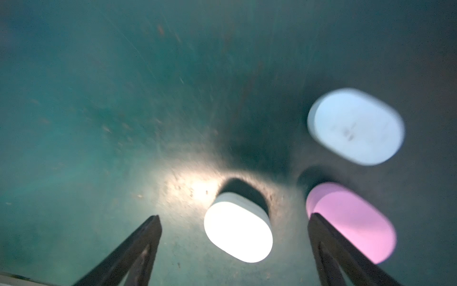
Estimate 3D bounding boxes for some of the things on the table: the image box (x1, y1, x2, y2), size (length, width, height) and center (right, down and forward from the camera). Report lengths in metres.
white oval block: [204, 192, 273, 263], [0.058, 0.042, 0.024], [0.010, 0.066, 0.149] m

